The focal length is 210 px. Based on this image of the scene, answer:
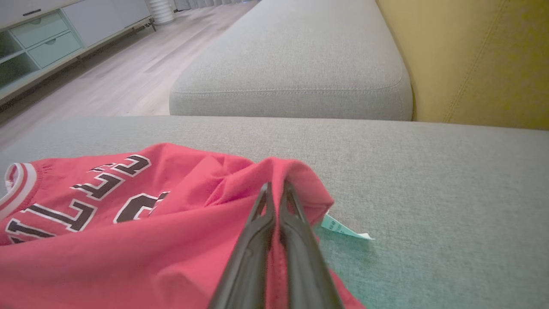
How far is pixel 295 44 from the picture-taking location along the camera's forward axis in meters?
0.49

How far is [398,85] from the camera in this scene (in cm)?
39.5

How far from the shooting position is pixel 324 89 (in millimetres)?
406

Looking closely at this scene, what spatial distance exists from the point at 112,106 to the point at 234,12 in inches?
82.61

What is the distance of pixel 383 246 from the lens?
14.9 centimetres

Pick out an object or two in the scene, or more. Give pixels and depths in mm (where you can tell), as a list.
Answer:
- cabinet [43, 34]
- jersey [129, 240]: 123 mm
- pale tag [343, 228]: 159 mm

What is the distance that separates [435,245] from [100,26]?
2854 millimetres

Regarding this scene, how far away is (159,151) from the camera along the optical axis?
0.21m

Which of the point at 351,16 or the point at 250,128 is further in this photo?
the point at 351,16

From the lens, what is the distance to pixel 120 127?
34.0cm

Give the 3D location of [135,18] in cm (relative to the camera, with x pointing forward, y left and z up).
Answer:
(224.3, 153.7, 169.0)

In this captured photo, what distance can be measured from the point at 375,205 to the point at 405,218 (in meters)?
0.02

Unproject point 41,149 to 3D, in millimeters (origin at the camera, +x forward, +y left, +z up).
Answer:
(331, 387, 38)

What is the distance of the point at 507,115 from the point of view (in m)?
0.29

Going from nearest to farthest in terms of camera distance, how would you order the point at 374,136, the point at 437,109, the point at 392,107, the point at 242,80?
1. the point at 374,136
2. the point at 437,109
3. the point at 392,107
4. the point at 242,80

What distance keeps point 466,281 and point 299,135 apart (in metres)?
0.20

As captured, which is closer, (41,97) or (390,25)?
(390,25)

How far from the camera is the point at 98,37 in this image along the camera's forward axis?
1.89 metres
